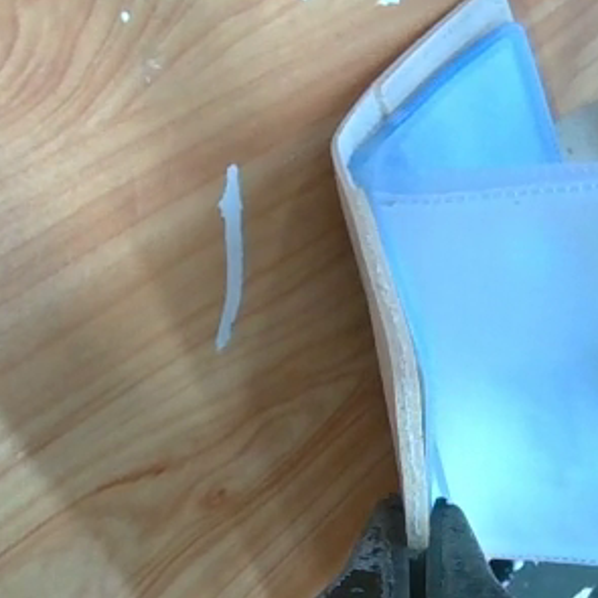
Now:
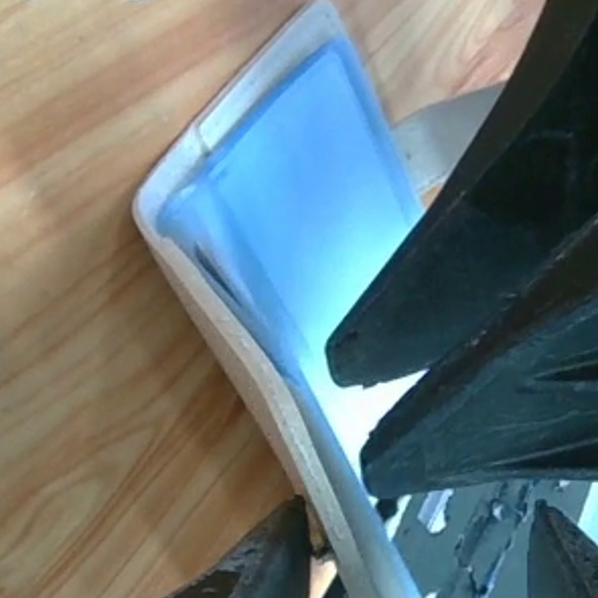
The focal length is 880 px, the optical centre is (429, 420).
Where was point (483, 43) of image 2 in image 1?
out of view
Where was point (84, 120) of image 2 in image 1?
[332, 104]
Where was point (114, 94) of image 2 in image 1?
[358, 84]
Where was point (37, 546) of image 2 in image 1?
[256, 459]
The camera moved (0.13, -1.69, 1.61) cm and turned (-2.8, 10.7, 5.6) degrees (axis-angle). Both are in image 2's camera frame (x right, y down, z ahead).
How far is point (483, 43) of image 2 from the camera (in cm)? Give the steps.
Match in image 1: out of view, so can't triangulate
Depth by eye ≈ 29.2 cm
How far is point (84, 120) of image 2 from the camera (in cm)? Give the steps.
Match in image 1: (332, 104)
Lens distortion: small
With the camera's turn undone = (332, 104) rotated by (2.8, -10.7, -5.6) degrees = (122, 60)
Shift in y = 60 − 120 = -60 px
Pixels from centre = 60 − 420 = -360 px
Depth = (focal length × move down − pixels from centre × move ahead) ÷ shift = (880 × (-1.69) − (-360) × 1.61) ÷ (-60) = (-1487.2 − (-579.6)) ÷ (-60) = -907.6 ÷ (-60) = 15.1 cm
